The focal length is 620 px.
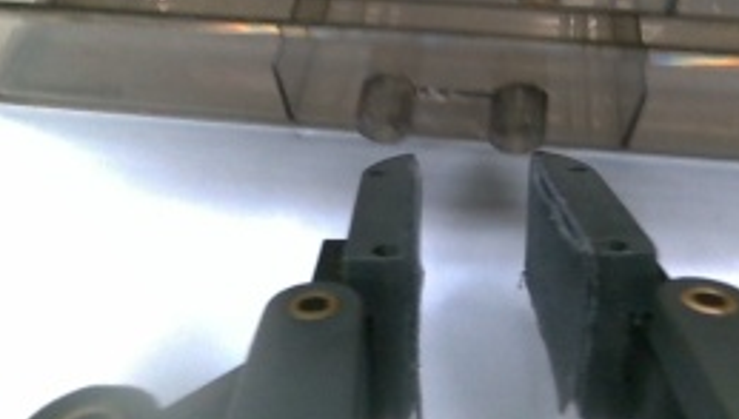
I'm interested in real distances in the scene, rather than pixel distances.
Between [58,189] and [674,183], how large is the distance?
0.132 m

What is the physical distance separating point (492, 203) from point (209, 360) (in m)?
0.061

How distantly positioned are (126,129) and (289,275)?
0.056 m

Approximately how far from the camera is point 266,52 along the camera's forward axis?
0.124 metres

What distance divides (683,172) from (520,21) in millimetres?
51

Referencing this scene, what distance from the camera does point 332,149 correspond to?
5.41 inches

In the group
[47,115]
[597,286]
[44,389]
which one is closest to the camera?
[597,286]

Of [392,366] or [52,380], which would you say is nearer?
[392,366]

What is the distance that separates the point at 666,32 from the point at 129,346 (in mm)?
113

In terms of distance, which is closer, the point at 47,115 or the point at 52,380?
the point at 52,380

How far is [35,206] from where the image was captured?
13.9cm

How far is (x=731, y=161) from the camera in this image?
0.126 m

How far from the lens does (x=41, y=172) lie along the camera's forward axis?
143 mm

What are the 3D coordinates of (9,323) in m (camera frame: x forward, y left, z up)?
(0.126, 0.068, -0.022)

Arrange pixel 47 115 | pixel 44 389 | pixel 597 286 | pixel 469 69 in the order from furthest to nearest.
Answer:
pixel 47 115 > pixel 44 389 > pixel 469 69 > pixel 597 286

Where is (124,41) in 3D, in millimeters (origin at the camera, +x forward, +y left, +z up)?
(128, 50, 34)

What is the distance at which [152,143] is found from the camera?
0.144 metres

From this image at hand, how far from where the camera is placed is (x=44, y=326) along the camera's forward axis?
0.125 m

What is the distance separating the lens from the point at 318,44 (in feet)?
0.358

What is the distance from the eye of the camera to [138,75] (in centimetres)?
13.6

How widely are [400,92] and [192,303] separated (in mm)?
59

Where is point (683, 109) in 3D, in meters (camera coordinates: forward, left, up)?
(0.117, -0.062, 0.020)

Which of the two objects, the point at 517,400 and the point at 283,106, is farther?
the point at 283,106
